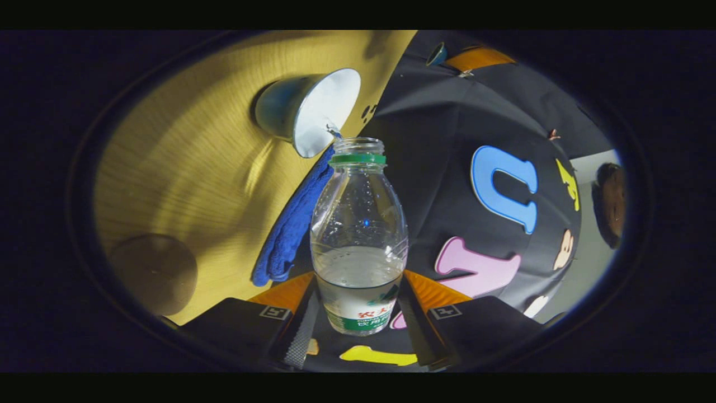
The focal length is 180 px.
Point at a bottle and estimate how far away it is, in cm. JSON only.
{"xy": [359, 228], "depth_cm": 10.1}
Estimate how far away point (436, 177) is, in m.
0.488
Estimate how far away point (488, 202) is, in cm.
46.3
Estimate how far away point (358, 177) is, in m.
0.106
